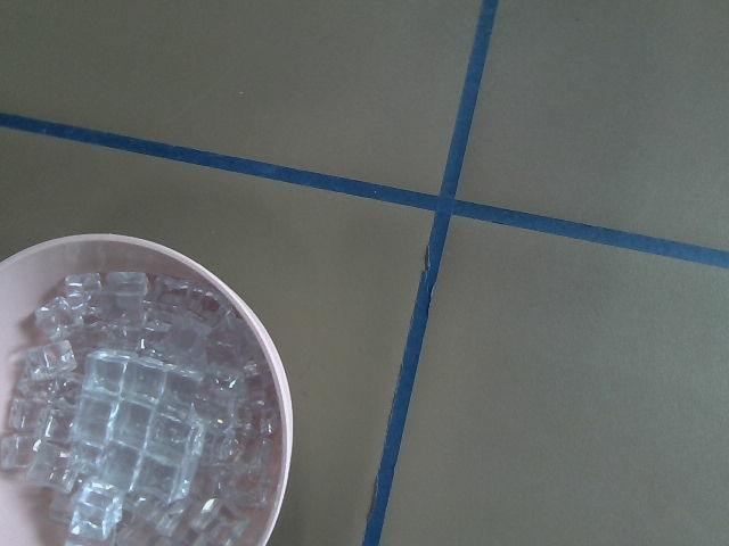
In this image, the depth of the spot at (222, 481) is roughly 29.9 cm.
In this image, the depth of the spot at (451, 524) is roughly 33.2 cm.
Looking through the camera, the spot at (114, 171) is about 37.1 cm away.
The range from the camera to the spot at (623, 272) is 33.0 cm.
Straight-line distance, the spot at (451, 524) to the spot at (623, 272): 19.3 cm.
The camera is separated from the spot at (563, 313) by 33.3 cm.
